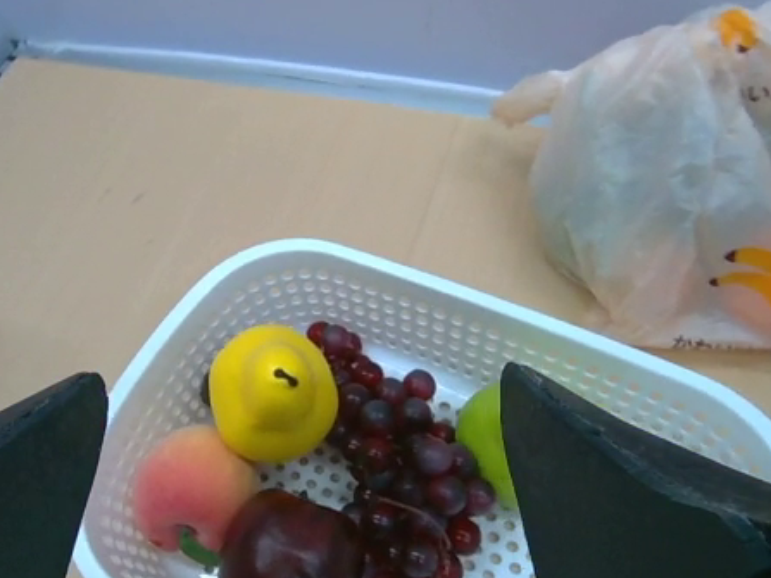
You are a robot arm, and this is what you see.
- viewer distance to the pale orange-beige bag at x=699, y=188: 37.4 centimeters.
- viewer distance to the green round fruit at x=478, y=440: 37.2 centimeters.
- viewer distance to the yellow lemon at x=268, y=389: 33.7 centimeters.
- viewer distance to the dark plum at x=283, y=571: 32.1 centimeters.
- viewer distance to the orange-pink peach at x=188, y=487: 36.6 centimeters.
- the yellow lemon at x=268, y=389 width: 7.0 centimeters.
